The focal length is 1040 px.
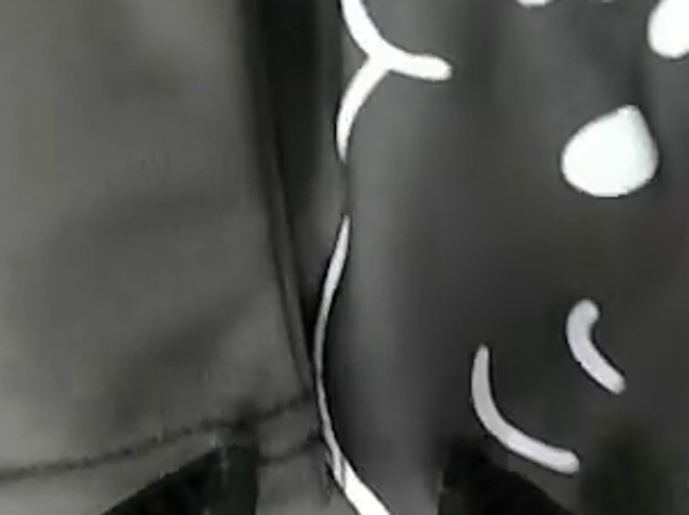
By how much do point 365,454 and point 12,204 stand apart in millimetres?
51

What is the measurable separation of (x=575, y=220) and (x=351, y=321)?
1.11 inches

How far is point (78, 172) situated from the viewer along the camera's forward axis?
0.116 meters

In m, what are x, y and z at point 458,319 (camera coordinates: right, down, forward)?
(0.013, 0.007, 0.121)

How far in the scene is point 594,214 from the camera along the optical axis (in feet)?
0.391

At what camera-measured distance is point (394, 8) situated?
11.8 centimetres

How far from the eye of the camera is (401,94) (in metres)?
0.120

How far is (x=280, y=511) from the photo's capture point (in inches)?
5.06

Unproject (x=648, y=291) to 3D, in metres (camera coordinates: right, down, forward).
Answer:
(0.035, 0.004, 0.122)

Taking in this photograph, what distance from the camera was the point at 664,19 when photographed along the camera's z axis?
0.119 metres

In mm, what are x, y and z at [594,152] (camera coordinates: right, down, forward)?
(28, -12, 120)

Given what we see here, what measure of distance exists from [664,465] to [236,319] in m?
0.054

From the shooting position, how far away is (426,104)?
11.9 cm

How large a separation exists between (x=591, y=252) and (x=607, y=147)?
1.2 cm

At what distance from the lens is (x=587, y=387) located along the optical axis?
0.125m

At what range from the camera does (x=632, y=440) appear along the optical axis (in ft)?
0.413

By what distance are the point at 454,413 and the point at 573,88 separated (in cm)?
4.0
